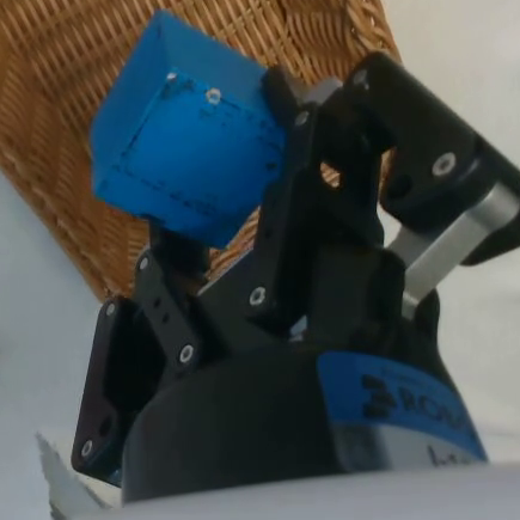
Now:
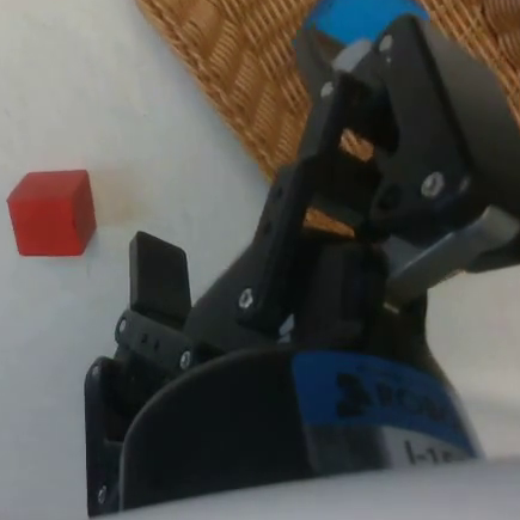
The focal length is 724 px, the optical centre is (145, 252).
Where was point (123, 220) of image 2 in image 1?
out of view
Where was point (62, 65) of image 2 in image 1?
out of view
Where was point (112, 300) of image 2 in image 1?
out of view
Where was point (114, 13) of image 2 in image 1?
out of view
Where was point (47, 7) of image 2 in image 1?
out of view
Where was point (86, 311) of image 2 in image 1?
out of view
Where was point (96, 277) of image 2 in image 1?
out of view
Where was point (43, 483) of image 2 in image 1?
out of view
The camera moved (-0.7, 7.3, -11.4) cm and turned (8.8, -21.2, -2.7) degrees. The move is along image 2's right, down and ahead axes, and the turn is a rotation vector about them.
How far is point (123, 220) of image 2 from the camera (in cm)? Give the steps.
Same point in image 1: out of view, so can't triangulate
Depth by eye ≈ 57.0 cm
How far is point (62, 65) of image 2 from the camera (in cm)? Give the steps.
Same point in image 1: out of view, so can't triangulate
Depth by eye ≈ 51.7 cm
